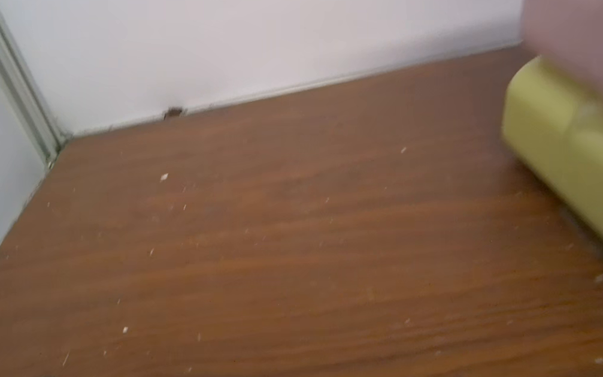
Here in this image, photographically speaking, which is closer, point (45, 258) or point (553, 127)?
point (553, 127)

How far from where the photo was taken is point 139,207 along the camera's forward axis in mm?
364

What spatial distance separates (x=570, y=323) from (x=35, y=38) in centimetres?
60.0

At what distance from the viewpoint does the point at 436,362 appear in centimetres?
23.0

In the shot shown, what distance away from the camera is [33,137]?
0.49 metres

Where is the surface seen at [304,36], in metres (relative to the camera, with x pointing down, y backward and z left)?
(-0.188, -0.530, -0.002)

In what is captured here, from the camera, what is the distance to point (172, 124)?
0.48 m

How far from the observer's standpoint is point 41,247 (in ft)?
1.11

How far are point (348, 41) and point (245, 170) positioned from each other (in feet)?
0.84

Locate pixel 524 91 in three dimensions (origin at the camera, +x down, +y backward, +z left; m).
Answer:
(-0.067, -0.314, -0.158)

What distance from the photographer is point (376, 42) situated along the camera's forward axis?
21.55 inches

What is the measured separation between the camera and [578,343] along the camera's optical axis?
9.20 inches

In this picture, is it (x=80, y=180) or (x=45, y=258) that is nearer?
(x=45, y=258)

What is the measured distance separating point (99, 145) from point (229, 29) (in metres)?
0.22

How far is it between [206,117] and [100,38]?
0.601ft

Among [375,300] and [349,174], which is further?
[349,174]

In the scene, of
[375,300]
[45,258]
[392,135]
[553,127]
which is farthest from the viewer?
[392,135]

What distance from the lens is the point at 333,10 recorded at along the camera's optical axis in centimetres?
51.7

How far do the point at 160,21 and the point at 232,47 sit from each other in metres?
0.10

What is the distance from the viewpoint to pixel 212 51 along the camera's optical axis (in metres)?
0.52

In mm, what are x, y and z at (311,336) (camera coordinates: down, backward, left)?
(80, -246, -4)

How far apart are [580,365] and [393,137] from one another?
21.9 cm

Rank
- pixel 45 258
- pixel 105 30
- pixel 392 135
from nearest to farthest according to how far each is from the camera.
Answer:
1. pixel 45 258
2. pixel 392 135
3. pixel 105 30
